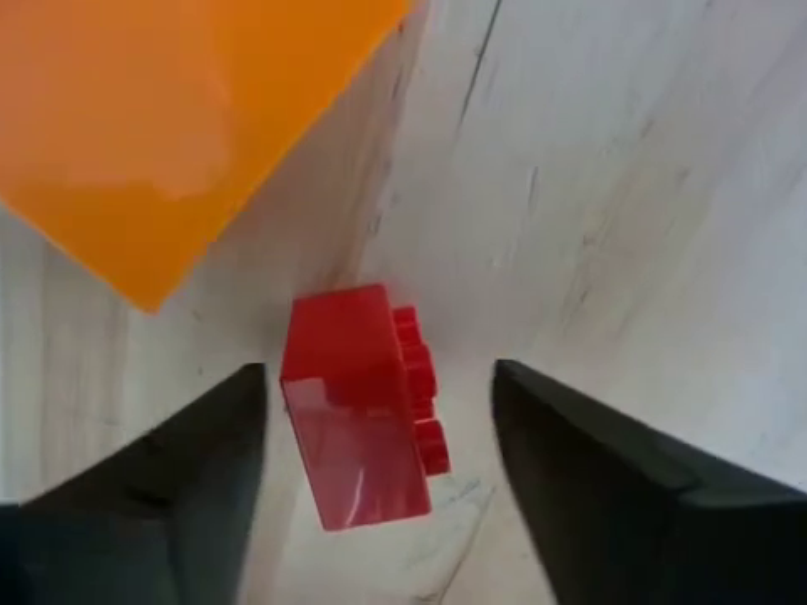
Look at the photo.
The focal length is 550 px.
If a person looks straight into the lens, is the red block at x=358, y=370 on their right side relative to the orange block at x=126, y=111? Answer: No.
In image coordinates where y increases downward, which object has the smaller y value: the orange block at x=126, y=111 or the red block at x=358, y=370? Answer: The orange block.
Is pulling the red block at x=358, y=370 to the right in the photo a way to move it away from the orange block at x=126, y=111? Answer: Yes.
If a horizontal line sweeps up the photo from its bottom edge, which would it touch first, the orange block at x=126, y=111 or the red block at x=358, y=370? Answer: The red block.
